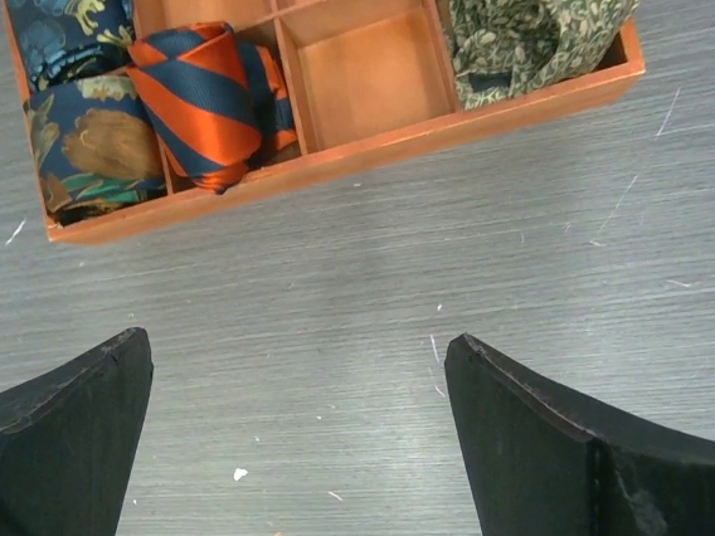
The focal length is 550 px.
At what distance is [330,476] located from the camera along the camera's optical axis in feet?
1.128

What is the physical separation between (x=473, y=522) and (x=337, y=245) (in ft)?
0.614

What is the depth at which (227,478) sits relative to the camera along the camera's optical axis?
353 millimetres

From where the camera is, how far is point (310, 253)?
0.347 m

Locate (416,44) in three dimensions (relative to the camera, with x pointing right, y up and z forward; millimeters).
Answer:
(34, 135, 335)

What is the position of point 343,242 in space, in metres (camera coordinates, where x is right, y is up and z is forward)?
(-0.010, 0.016, 0.344)

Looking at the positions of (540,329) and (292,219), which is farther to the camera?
(292,219)

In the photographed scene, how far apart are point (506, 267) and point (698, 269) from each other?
0.330ft

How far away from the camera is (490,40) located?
11.63 inches

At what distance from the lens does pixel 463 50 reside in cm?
29.9

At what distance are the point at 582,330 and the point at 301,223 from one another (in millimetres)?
178

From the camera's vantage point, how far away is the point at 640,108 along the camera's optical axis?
32.1 centimetres

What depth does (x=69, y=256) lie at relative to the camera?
0.373m

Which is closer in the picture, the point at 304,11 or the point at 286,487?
the point at 304,11

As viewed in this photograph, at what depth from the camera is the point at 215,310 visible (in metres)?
0.356

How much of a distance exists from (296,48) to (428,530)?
0.310m

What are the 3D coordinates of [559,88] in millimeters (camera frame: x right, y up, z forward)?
(99, 89, 280)

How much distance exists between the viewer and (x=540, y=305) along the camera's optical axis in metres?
0.327

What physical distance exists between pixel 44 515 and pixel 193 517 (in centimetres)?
30.7

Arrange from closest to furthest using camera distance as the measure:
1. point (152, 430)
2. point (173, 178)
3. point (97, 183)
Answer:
1. point (97, 183)
2. point (173, 178)
3. point (152, 430)

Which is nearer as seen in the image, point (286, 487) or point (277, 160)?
point (277, 160)

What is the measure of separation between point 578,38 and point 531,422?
0.207 metres

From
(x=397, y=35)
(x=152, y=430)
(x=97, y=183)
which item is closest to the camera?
(x=97, y=183)
